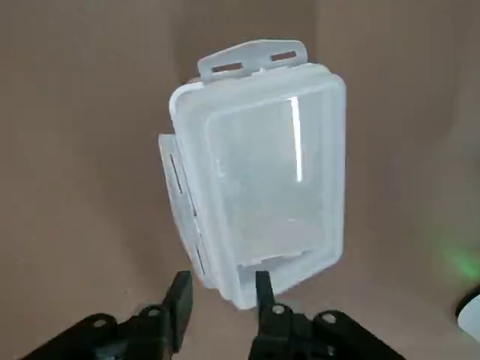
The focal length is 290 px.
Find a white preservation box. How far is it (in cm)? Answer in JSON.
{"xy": [253, 155], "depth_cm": 27.7}
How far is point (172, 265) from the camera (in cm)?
48.6
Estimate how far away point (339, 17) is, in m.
0.342
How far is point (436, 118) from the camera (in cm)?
41.7
